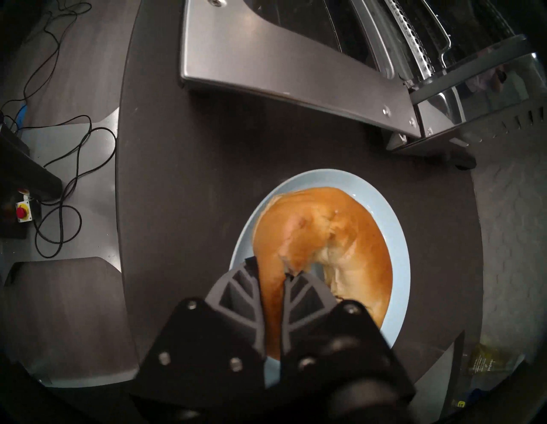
farther target (pixel 244,77, pixel 436,379)	pixel 436,379
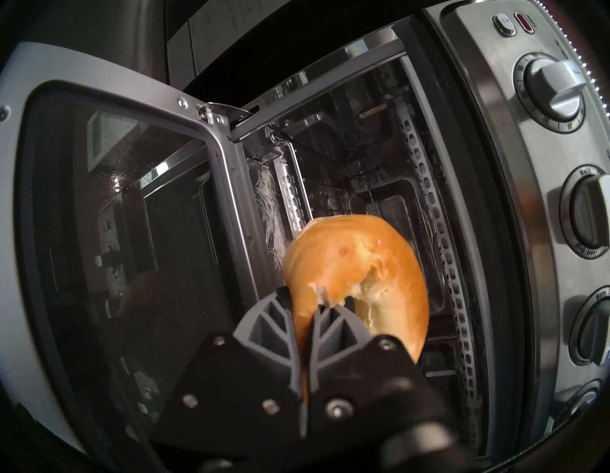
farther target (the bagel at 357,264, pixel 169,32)	pixel 169,32
